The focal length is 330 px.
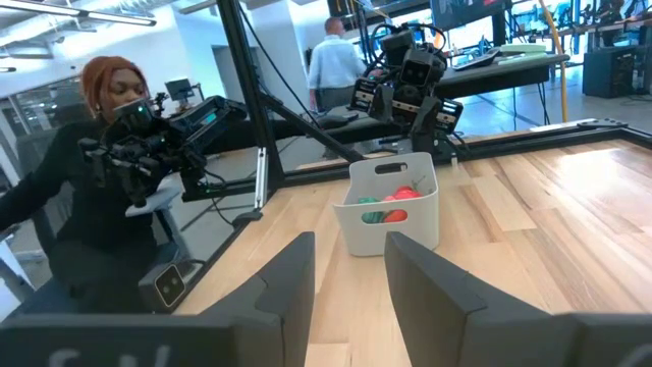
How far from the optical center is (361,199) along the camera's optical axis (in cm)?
58.1

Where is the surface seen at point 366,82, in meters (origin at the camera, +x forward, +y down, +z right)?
(0.563, -0.176, 0.074)

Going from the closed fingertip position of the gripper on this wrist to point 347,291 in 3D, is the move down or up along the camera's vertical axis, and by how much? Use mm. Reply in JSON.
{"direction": "down", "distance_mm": 106}

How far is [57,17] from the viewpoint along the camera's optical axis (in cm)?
455.3

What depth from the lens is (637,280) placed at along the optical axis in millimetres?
310

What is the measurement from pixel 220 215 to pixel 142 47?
5276 mm

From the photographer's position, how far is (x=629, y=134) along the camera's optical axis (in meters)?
0.62

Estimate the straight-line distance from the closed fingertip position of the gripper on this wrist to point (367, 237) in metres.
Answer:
0.33

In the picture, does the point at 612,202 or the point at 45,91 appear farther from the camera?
the point at 45,91

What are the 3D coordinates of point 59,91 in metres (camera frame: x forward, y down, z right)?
(4.724, -1.357, -3.795)

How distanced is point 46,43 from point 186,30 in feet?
6.17

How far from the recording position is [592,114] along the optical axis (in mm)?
3480

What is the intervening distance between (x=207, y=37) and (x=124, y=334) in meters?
5.91

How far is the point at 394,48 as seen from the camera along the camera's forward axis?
1.920 ft

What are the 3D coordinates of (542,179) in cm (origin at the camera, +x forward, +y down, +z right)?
(54.7, -0.9, 36.6)

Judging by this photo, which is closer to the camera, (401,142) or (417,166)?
(417,166)

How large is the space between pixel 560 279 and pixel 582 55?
5713 millimetres

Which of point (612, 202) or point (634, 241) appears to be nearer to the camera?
point (634, 241)

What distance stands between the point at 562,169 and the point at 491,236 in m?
0.26

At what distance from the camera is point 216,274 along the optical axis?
0.50 metres

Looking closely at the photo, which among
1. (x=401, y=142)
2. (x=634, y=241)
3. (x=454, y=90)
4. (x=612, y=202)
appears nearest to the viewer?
(x=634, y=241)

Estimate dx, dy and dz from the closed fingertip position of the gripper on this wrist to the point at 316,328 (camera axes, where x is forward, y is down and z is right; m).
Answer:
(0.236, 0.131, -0.017)

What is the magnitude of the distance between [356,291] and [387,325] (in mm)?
68

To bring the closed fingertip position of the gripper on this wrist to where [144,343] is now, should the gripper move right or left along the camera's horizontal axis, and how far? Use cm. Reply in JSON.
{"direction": "left", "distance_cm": 3.0}

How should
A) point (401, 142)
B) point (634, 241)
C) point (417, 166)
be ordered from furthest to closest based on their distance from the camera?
1. point (401, 142)
2. point (417, 166)
3. point (634, 241)

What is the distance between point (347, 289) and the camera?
1.296 ft

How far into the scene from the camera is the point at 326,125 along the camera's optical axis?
1101 mm
